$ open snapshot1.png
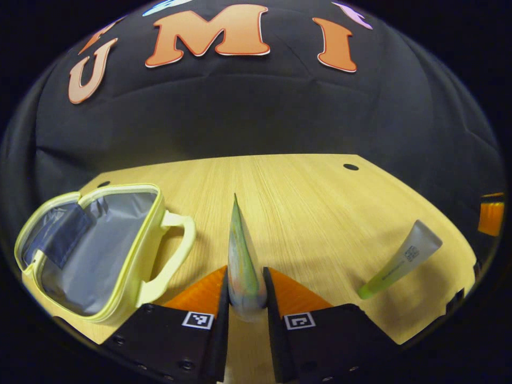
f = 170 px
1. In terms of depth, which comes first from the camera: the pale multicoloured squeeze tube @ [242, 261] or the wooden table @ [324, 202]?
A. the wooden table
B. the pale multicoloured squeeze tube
B
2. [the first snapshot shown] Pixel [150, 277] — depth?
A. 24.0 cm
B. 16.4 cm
B
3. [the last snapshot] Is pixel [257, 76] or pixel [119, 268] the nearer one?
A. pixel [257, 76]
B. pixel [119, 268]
B
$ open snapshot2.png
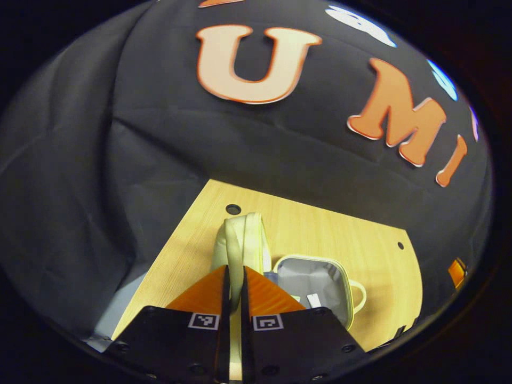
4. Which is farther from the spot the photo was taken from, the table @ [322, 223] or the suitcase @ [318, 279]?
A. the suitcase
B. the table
B
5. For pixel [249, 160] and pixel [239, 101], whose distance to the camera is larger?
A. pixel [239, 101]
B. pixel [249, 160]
B
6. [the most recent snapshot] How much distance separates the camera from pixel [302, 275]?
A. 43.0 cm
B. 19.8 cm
A
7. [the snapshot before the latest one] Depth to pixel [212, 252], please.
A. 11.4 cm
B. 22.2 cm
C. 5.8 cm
B
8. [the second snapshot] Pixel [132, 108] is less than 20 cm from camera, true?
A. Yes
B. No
B
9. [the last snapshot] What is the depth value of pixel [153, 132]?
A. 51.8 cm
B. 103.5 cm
A
